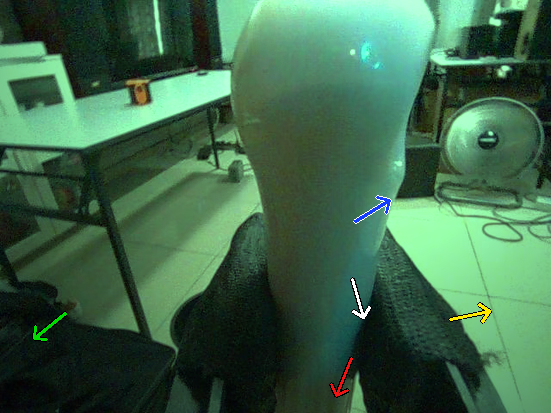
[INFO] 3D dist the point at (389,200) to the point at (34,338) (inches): 42
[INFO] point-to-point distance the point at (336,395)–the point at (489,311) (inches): 49
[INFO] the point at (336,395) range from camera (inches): 3
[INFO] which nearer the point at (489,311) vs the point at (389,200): point at (389,200)
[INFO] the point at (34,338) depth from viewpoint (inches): 34
